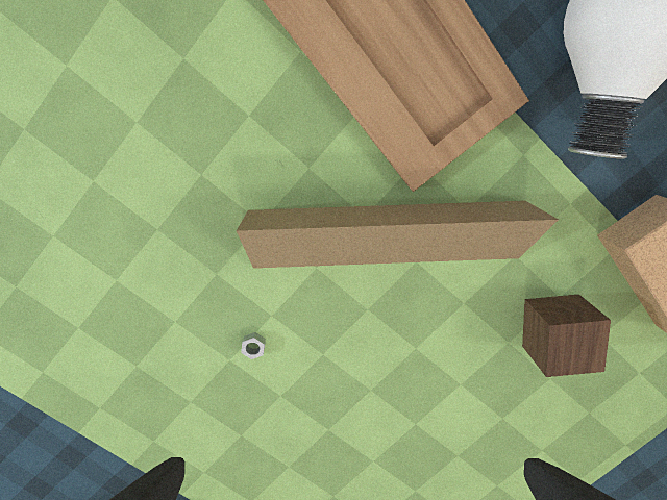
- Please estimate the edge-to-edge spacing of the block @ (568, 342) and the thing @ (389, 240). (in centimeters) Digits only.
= 2.6
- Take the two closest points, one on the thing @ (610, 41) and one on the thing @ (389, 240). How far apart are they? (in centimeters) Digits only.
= 3.0
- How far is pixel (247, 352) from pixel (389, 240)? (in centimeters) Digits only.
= 10.9
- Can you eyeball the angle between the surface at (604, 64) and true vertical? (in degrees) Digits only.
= 34
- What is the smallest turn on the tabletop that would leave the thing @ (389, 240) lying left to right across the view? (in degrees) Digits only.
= 2
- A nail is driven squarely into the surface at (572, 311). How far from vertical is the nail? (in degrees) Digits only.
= 90
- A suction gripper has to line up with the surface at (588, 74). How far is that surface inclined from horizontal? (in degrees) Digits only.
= 76
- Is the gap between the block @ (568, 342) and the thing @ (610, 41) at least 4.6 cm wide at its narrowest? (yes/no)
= yes
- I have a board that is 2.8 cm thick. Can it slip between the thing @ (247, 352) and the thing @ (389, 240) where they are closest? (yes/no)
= yes
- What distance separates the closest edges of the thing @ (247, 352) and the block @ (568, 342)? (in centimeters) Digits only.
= 15.4
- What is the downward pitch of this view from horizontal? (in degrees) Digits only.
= 70
